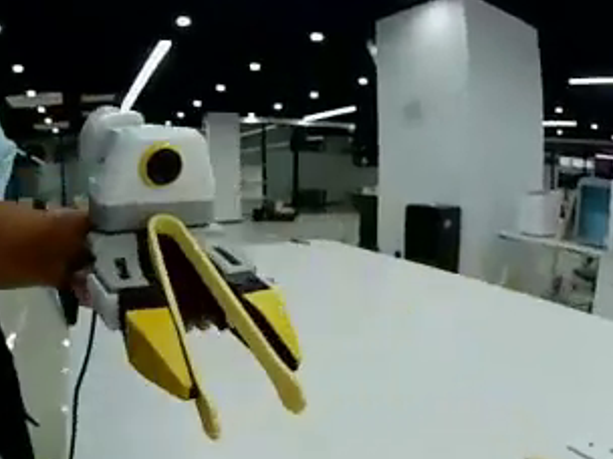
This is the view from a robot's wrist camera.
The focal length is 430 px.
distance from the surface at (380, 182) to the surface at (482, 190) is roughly 3.0ft
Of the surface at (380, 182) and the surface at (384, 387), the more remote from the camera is the surface at (380, 182).
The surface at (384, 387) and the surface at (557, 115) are 19.1ft apart.
